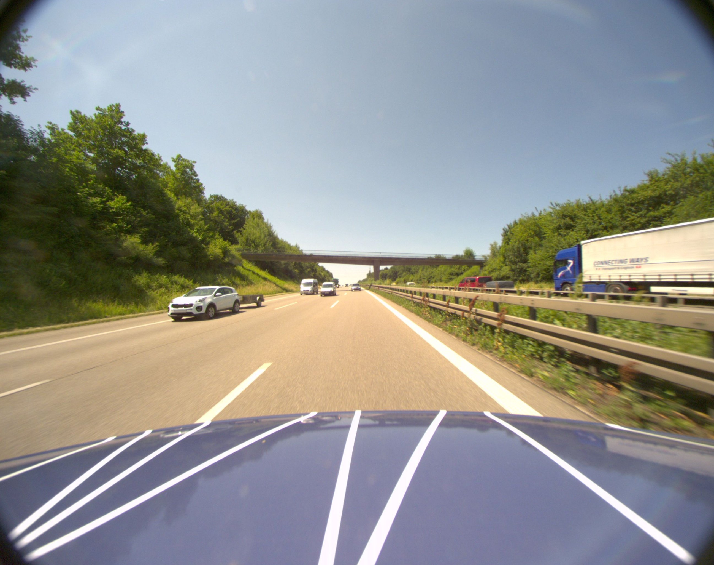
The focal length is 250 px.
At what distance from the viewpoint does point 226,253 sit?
4011 centimetres

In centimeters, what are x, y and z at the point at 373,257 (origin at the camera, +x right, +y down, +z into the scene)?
(330, -608, 5533)

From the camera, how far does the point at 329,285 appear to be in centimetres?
3456

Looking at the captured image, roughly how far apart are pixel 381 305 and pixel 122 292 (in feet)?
63.7

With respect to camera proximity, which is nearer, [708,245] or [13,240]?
[708,245]

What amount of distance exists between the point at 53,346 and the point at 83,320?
792cm

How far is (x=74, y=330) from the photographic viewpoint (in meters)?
11.2

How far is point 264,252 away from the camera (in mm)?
64791

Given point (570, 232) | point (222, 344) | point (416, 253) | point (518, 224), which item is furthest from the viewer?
point (416, 253)

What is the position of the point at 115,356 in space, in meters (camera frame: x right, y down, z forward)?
(-6.31, 1.83, 6.51)

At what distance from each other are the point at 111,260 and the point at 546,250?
166ft

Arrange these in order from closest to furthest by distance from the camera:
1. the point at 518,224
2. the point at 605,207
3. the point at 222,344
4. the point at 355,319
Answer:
the point at 222,344 → the point at 355,319 → the point at 605,207 → the point at 518,224

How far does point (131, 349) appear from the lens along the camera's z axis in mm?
7168

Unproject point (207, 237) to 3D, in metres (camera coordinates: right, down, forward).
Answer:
(-23.18, -7.39, 38.58)

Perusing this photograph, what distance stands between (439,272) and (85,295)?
7714cm

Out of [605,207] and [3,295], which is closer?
[3,295]

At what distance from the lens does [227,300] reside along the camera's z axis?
14.1 metres

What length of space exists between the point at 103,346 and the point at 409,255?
175 feet

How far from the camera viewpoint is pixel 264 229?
229ft

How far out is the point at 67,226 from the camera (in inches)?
732

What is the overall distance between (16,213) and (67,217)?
362 centimetres

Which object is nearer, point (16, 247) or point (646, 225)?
point (16, 247)

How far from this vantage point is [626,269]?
15.1m
